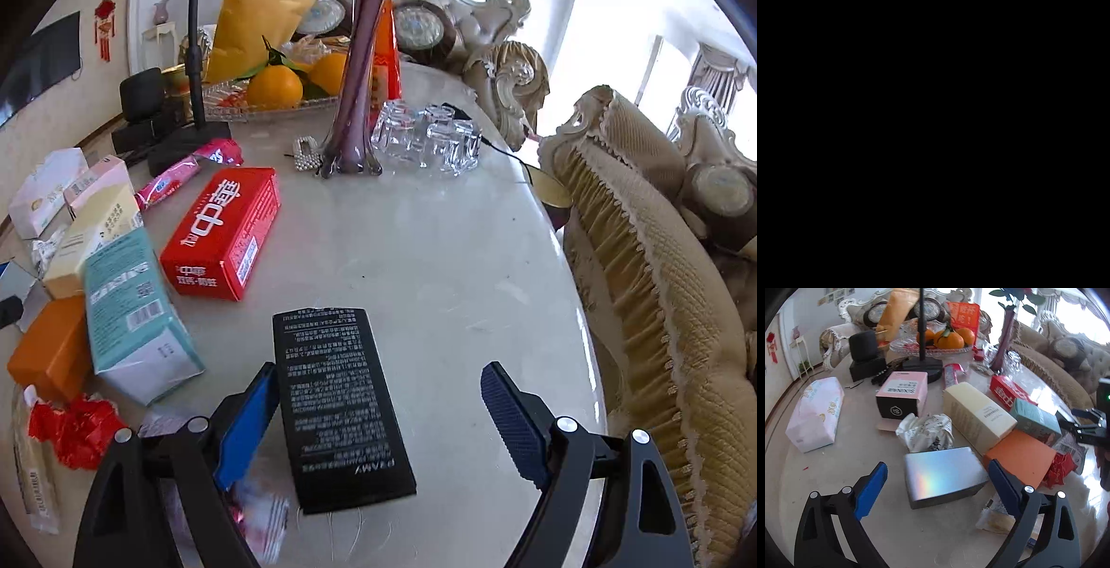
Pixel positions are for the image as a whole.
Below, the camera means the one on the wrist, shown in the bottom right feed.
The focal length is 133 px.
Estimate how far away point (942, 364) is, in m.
0.288
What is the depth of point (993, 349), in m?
0.357
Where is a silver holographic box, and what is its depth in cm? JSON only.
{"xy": [944, 473], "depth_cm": 10.4}
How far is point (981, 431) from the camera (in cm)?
14.0
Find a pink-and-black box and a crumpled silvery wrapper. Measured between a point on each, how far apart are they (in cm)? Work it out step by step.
Pink-and-black box: pixel (903, 396), depth ≈ 16.2 cm
Crumpled silvery wrapper: pixel (926, 432), depth ≈ 13.3 cm
Gap in the image plane ≈ 5.5 cm
Depth gap = 16.2 − 13.3 = 2.9 cm
Distance = √(gap in the image plane² + depth gap²) = √(5.5² + 2.9²) = 6.2 cm
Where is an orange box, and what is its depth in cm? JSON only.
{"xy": [1019, 458], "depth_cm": 11.6}
